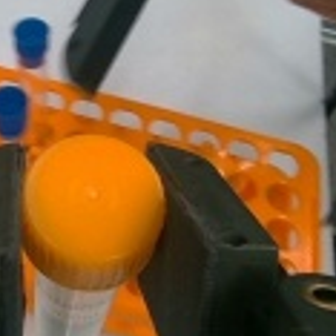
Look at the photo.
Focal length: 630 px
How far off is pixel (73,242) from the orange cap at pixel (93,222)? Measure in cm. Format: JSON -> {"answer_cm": 0.4}
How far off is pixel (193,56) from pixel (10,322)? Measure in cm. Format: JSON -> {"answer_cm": 39.4}
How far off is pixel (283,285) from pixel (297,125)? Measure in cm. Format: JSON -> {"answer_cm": 37.9}
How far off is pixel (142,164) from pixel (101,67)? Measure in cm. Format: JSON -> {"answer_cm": 11.9}
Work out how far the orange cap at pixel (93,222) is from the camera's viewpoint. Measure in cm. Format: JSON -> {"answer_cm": 8.7}
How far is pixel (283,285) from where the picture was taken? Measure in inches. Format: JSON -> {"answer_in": 3.0}
